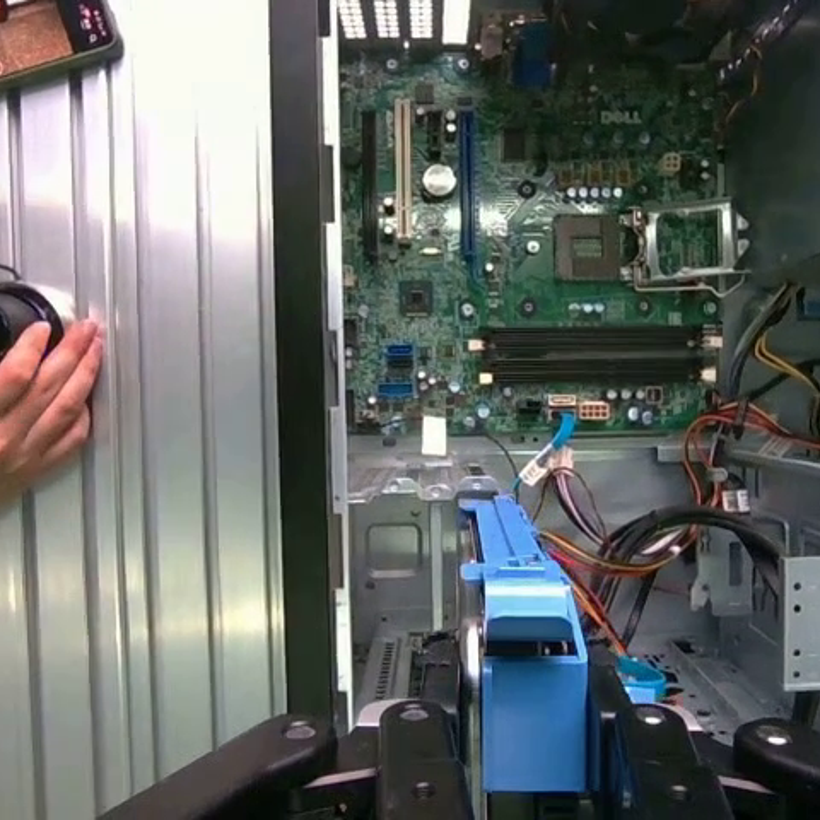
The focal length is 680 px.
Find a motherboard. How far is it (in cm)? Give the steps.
Position in the image: (535, 217)
Edge pixels: (536, 58), (536, 431)
Span in the image = 431 − 58 = 373 px
Real span ≈ 23.3 cm
Depth = focal length × real span / span in the image = 680 × 23.3 / 373 = 42.5 cm
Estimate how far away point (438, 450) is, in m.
0.38
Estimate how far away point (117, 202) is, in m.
0.44
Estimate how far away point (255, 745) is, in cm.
9.9
